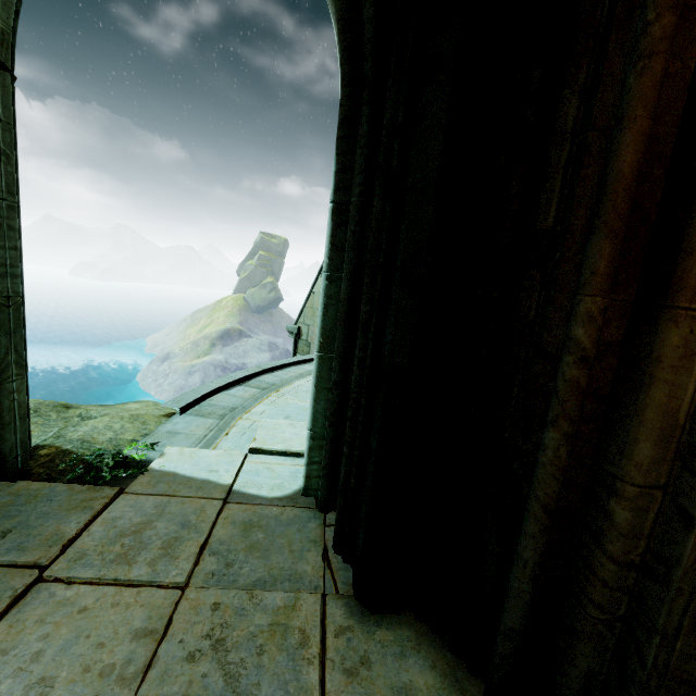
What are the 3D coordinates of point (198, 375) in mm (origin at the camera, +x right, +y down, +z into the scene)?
(-19860, 3683, 46219)

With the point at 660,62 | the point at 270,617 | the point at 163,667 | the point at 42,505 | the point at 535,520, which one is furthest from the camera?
the point at 42,505

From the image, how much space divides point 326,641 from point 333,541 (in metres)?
0.67

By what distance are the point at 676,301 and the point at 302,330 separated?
26.1 ft

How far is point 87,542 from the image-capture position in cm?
221

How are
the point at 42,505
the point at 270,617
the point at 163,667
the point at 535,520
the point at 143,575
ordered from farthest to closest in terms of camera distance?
the point at 42,505
the point at 143,575
the point at 270,617
the point at 163,667
the point at 535,520

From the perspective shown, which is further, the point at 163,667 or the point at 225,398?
the point at 225,398

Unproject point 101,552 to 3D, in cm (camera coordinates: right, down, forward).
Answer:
(-152, 126, 214)

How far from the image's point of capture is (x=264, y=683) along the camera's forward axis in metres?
1.56

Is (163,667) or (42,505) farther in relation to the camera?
(42,505)

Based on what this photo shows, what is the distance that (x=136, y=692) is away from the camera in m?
1.49

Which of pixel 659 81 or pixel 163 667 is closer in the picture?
pixel 659 81

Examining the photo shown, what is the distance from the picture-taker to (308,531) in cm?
257

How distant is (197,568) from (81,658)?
63cm

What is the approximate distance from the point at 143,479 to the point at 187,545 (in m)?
0.94

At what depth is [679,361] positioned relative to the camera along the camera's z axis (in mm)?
1121

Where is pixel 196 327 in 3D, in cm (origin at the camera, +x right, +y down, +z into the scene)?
(-2967, -393, 6806)

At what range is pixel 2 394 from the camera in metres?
2.73

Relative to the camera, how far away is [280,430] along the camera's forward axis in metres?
4.06

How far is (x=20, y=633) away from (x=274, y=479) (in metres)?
1.78

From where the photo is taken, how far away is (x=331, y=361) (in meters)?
2.78

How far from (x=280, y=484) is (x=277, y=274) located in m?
75.3

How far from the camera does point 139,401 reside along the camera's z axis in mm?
5004
